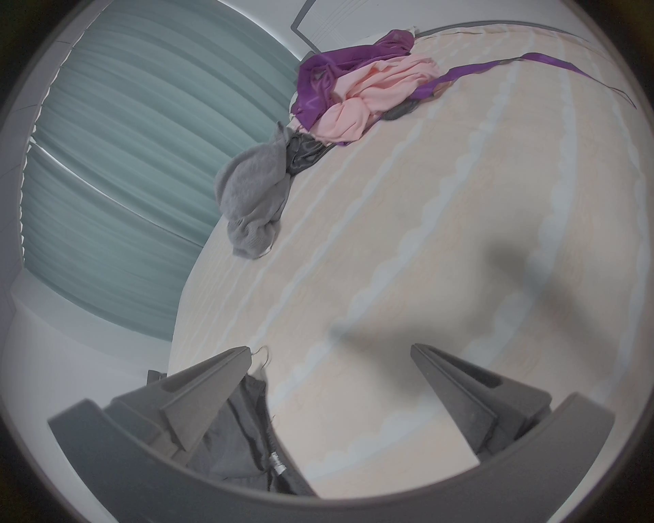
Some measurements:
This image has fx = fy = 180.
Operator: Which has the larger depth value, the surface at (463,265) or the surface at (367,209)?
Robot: surface at (367,209)
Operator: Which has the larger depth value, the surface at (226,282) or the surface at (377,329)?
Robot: surface at (226,282)
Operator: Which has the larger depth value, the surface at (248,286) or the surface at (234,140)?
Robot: surface at (234,140)
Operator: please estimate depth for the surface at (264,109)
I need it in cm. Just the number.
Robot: 100.6
